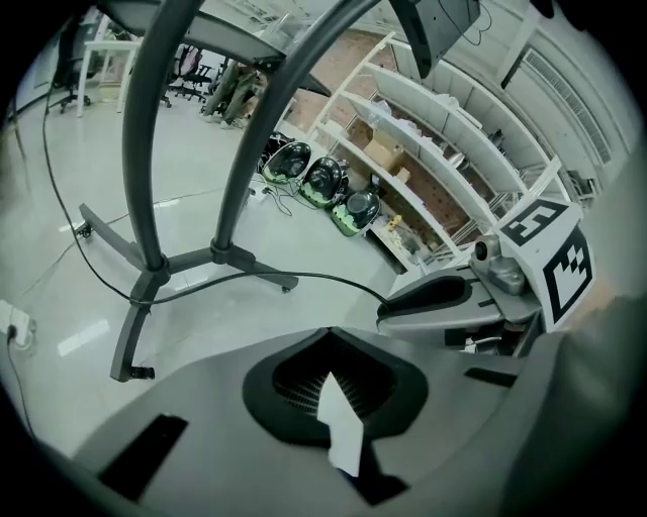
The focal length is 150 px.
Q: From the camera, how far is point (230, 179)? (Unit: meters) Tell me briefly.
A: From the viewpoint of this photo, point (230, 179) is 0.275 meters away.
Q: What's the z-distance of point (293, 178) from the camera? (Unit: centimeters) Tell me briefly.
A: From where the picture was taken, point (293, 178) is about 118.6 centimeters away.
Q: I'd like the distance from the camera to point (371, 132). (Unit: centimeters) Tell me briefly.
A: Point (371, 132) lies at roughly 171.3 centimeters from the camera.
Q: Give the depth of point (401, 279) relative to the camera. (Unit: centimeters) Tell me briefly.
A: Seen from the camera, point (401, 279) lies at a depth of 118.0 centimeters.
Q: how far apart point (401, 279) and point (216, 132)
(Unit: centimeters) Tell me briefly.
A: From point (401, 279) to point (216, 132) it is 237.6 centimeters.
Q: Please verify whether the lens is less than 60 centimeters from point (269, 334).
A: yes
